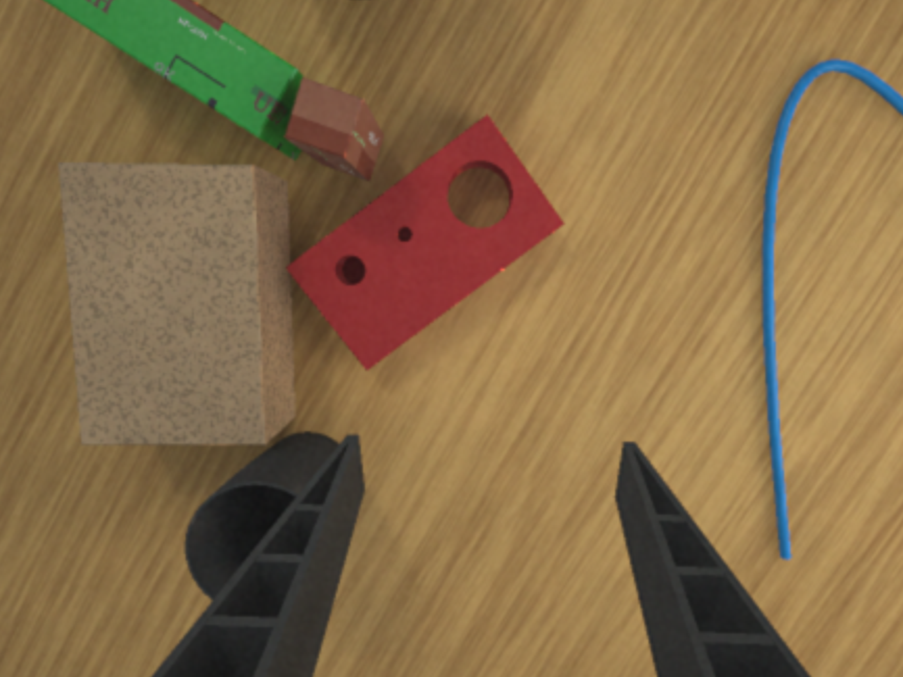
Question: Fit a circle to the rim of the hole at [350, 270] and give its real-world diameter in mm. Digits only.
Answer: 14

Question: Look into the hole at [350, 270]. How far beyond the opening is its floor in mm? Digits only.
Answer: 16

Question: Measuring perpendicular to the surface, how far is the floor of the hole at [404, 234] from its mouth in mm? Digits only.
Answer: 6

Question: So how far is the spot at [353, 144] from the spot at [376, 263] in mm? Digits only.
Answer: 56

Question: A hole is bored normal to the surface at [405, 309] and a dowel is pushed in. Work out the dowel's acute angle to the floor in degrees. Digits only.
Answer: 90

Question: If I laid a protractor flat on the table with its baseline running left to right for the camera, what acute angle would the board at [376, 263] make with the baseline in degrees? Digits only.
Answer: 37

